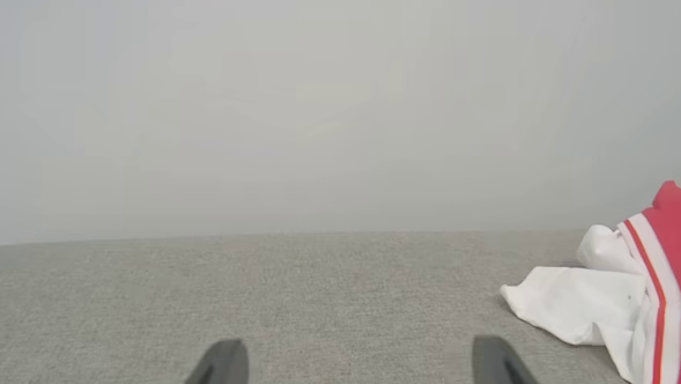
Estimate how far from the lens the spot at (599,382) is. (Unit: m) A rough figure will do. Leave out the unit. 0.28
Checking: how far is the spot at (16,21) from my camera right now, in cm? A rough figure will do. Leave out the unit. 53
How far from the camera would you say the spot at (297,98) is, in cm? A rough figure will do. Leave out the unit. 58
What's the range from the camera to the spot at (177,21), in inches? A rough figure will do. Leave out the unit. 22
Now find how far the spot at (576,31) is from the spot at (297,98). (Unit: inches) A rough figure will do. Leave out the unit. 11
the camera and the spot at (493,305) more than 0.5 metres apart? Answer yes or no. No.
